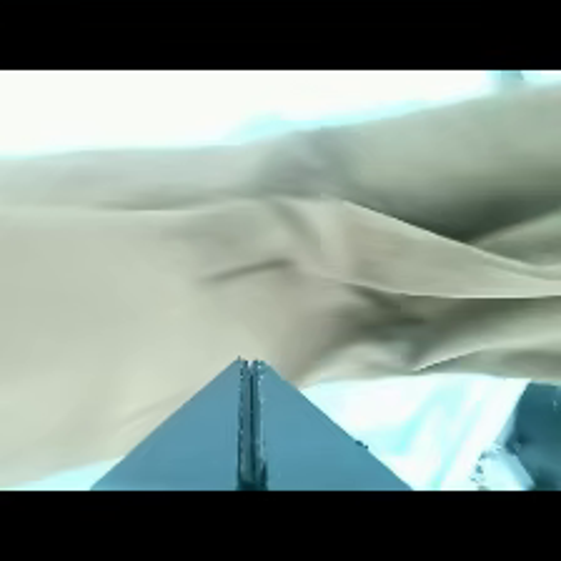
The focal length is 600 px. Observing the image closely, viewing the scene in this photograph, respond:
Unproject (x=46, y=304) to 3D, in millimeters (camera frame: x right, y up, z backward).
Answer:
(-101, -7, -284)

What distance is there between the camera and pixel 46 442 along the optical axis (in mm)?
296

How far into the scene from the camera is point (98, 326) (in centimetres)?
30.0

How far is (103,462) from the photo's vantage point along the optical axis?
0.315 m

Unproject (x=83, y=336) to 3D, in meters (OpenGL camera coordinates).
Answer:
(-0.087, -0.023, -0.297)

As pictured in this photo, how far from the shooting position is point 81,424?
12.00 inches

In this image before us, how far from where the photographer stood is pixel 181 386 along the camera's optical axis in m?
0.331

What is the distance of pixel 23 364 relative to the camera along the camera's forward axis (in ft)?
0.931

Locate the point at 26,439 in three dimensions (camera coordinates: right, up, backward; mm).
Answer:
(-114, -72, -291)

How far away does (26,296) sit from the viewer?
0.912ft

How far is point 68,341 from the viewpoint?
0.293 m

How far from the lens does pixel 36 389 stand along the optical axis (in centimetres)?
28.9

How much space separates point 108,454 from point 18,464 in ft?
0.148
